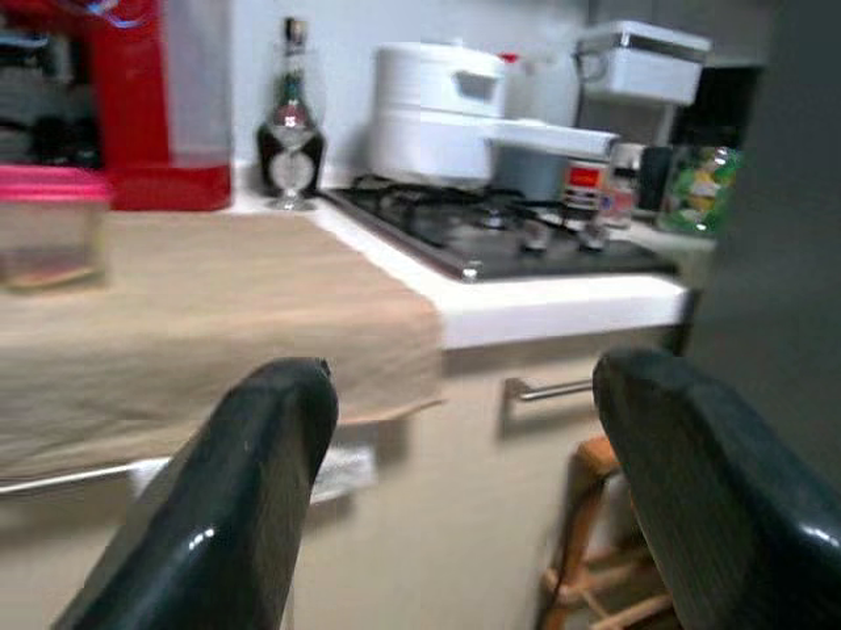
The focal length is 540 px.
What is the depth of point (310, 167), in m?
0.765
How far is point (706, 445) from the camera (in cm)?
6.8
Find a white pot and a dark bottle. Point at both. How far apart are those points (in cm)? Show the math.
White pot: at (427, 125), depth ≈ 71.0 cm
Dark bottle: at (270, 147), depth ≈ 74.3 cm
Difference across the image ≈ 22.2 cm
Depth difference = 74.3 − 71.0 = 3.3 cm
Distance = √(difference across the image² + depth difference²) = √(22.2² + 3.3²) = 22.4 cm
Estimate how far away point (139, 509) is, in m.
0.059
